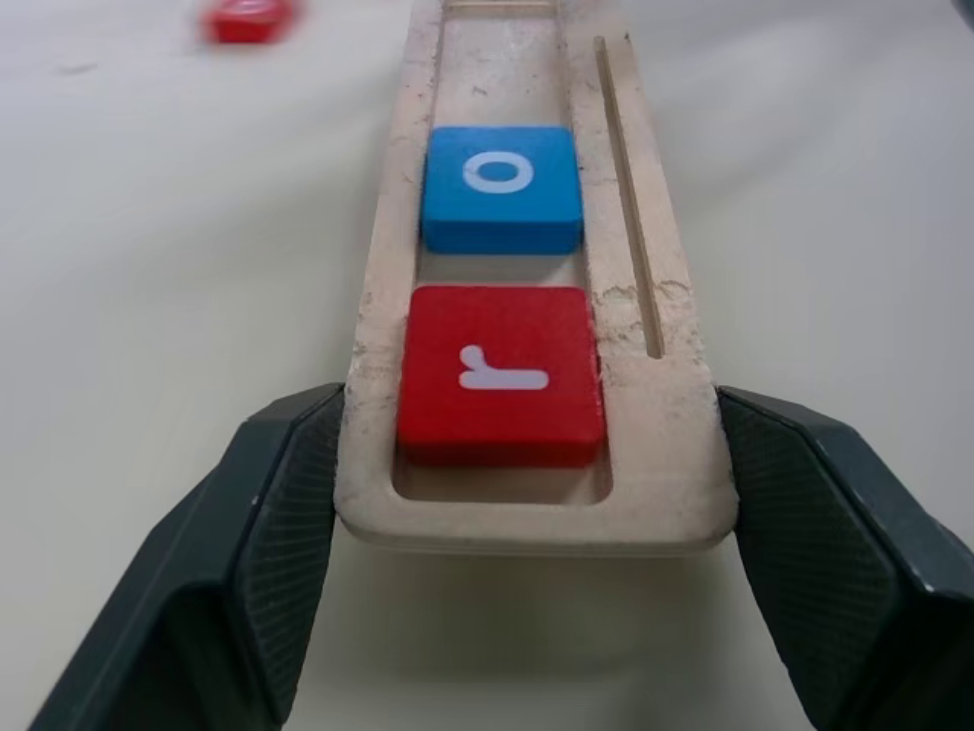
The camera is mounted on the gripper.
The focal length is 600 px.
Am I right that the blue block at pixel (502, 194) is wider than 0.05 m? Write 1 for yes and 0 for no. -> 0
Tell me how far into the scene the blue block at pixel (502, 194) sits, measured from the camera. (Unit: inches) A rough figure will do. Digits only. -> 5
